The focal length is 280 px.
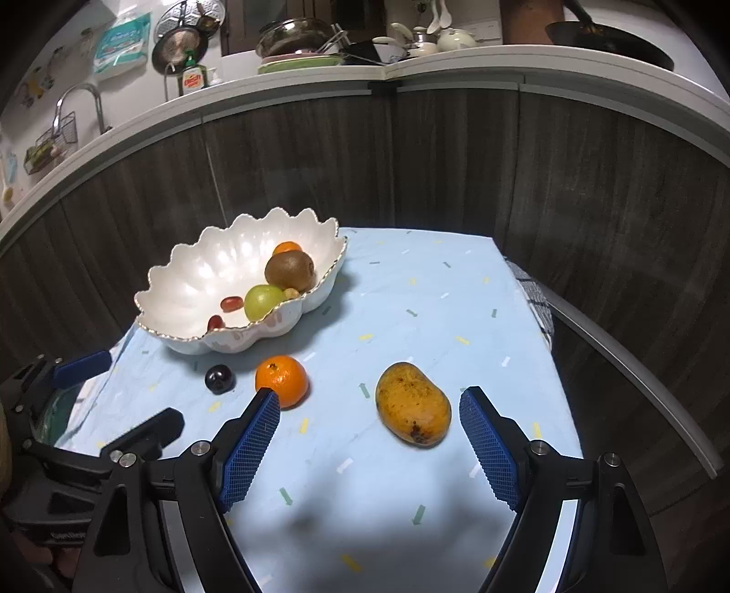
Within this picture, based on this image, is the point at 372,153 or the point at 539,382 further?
the point at 372,153

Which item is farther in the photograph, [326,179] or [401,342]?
[326,179]

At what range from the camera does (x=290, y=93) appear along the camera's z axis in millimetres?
454

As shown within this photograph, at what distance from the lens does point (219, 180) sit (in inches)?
19.67

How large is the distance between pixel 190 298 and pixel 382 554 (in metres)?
0.386

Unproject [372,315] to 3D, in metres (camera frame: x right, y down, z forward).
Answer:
(0.004, 0.001, 0.315)

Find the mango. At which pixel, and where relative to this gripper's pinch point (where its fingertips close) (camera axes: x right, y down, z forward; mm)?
(413, 404), offset (30, 26, 57)

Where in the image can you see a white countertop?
(456, 64)

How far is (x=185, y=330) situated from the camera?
0.963 feet

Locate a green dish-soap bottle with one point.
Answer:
[192, 80]

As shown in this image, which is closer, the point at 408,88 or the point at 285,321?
the point at 285,321

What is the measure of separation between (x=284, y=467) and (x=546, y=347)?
0.266m

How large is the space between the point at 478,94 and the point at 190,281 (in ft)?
1.831

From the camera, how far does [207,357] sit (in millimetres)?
278

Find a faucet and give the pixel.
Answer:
[100, 109]

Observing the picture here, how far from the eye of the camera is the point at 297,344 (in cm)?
28.9

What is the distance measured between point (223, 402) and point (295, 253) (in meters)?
0.188

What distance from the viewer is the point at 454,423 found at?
20.4 cm

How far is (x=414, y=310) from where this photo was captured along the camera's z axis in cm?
31.4

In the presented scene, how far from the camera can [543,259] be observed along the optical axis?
0.386 meters

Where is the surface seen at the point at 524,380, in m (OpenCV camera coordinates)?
(0.141, 0.060, 0.222)
